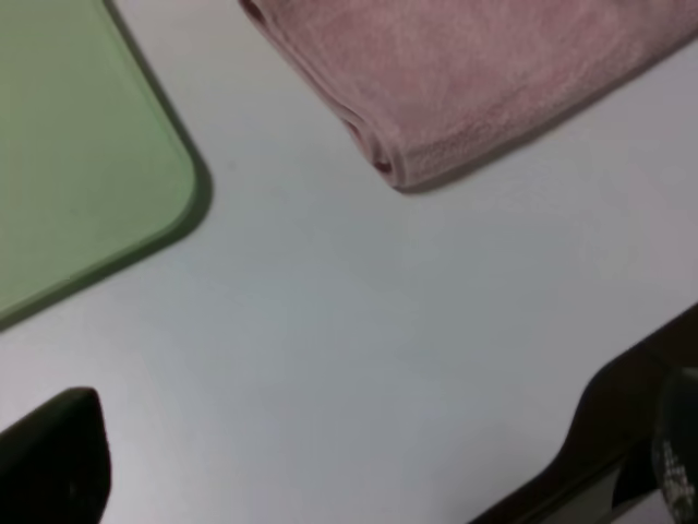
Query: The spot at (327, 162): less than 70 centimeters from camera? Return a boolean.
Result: true
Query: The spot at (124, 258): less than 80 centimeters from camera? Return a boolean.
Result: true
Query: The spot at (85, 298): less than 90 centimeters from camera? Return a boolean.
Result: true
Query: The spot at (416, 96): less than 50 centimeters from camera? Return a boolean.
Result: true
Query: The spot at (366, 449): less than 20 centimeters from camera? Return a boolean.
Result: false
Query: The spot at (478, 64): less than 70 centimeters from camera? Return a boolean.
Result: true
